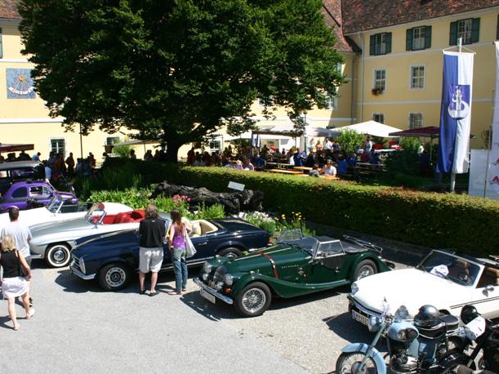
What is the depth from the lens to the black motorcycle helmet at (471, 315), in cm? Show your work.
Opposite edges: (460, 318), (476, 308)
Actual size parallel to the image plane ≈ 23.0 cm
Size in pixels = √((476 - 460)² + (318 - 308)²) = 19 px
Focal length ≈ 550 px
Depth = focal length · actual size / size in pixels = 550 · 23.0 / 19 = 665.8 cm
